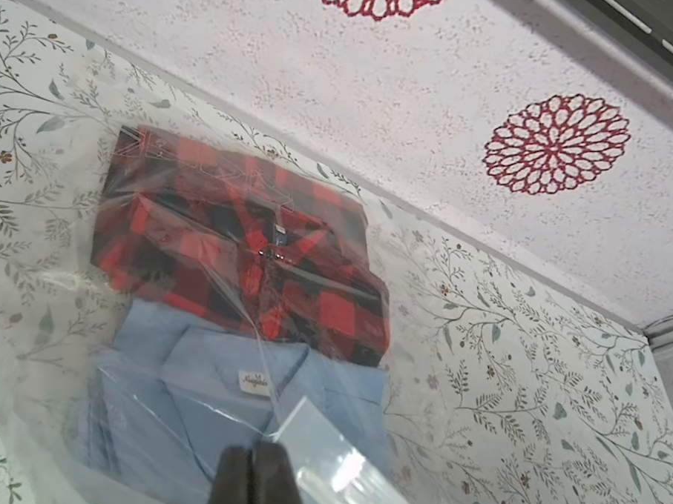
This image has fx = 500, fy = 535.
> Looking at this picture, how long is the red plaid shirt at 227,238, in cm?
I'd guess 31.3 cm.
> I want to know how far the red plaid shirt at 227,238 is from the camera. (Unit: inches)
I'd say 19.7 in.
